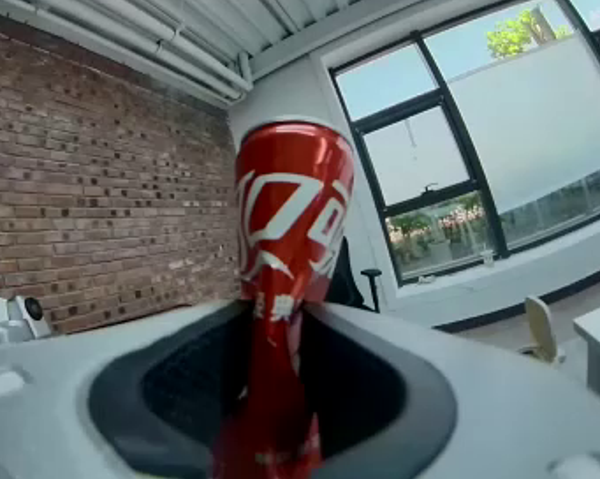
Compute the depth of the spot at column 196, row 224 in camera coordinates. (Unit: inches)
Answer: around 73.6 in
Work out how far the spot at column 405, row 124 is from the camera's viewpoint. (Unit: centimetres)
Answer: around 216.4 cm
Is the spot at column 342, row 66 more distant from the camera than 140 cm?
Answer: yes
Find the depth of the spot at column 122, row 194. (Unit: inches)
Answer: around 53.1 in
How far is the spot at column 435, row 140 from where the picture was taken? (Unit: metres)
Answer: around 2.092 m
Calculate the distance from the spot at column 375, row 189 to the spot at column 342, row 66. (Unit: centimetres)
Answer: around 128.3 cm
